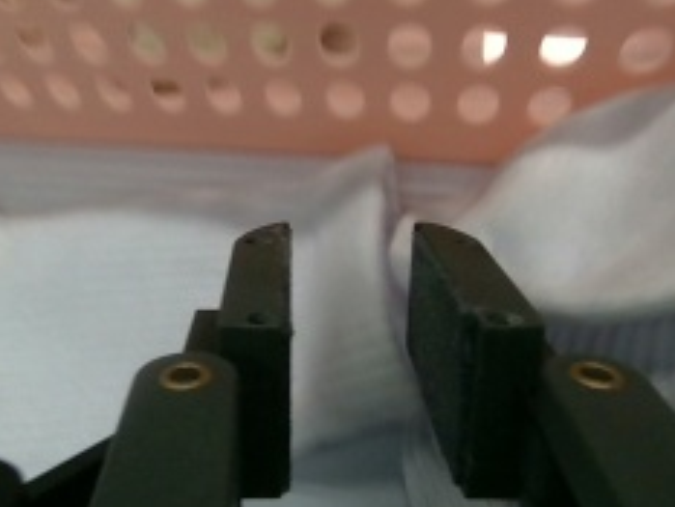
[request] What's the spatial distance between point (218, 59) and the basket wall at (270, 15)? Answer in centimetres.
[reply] 2.0
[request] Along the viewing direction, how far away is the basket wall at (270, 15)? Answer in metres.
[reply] 0.131
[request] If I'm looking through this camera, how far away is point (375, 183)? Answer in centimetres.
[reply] 13.8
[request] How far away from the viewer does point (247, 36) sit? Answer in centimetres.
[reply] 13.7
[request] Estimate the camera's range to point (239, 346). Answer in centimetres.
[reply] 7.5
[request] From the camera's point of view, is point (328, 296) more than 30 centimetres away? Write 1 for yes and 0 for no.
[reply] 0
